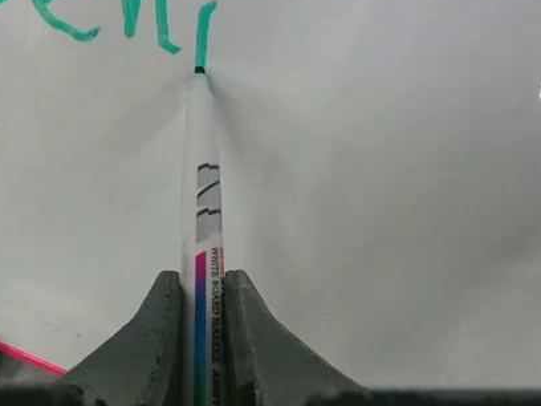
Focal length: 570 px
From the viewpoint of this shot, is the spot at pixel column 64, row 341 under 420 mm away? Yes
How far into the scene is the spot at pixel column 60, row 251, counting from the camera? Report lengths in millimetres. 232 mm
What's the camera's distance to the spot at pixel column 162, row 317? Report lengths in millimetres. 107 mm
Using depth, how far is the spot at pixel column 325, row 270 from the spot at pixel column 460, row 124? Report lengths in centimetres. 7.0 cm
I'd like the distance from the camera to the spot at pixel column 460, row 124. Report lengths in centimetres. 17.2 cm
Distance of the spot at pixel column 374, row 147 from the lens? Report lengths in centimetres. 18.1 cm
